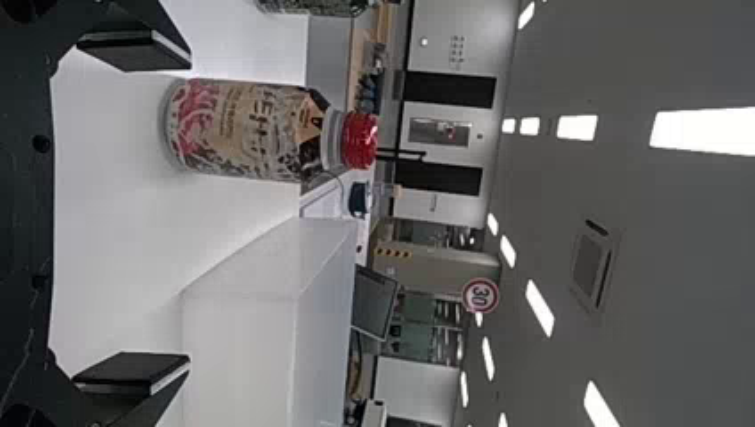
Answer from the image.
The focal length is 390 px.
Longest visible extent of the bottle at column 255, row 130?
Answer: 131 mm
Estimate the bottle at column 255, row 130's real width, not how big it looks in the image.
Answer: 58 mm
